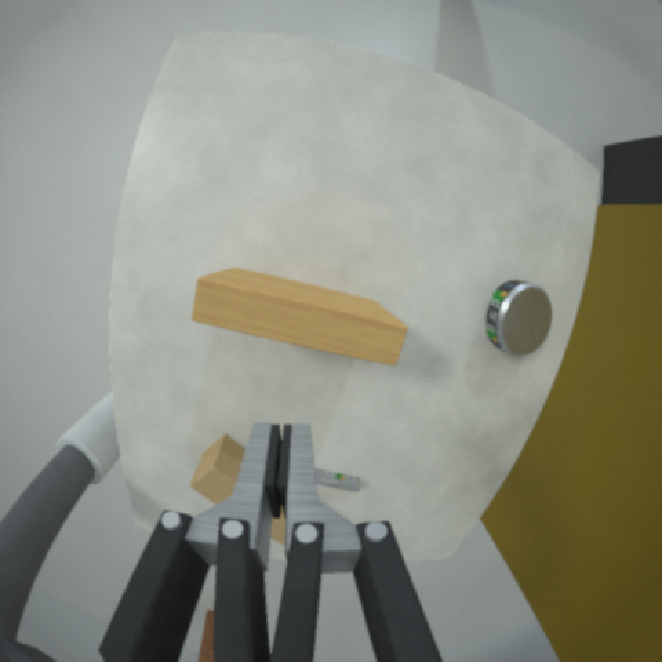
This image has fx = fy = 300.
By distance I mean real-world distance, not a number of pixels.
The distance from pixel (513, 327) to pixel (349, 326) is 0.20m.
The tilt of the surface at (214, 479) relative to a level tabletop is 1°.
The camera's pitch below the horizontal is 74°.
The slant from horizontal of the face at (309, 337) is 0°.
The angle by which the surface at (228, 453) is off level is 90°.
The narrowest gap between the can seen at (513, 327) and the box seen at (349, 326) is 0.13m.
